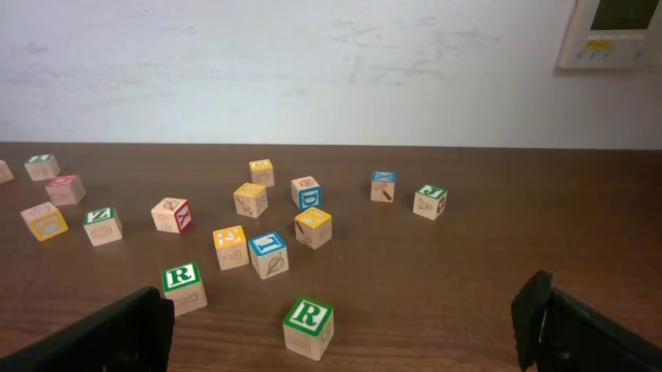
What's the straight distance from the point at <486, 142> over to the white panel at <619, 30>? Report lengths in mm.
Measured point to point, the point at <486, 142> and the white panel at <619, 30> are 241 millimetres apart.

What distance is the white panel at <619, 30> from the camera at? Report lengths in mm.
The z-distance from the camera to the white panel at <619, 30> is 501 millimetres.

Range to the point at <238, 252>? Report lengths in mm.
The camera's distance to the point at <238, 252> comes out to 343 millimetres.

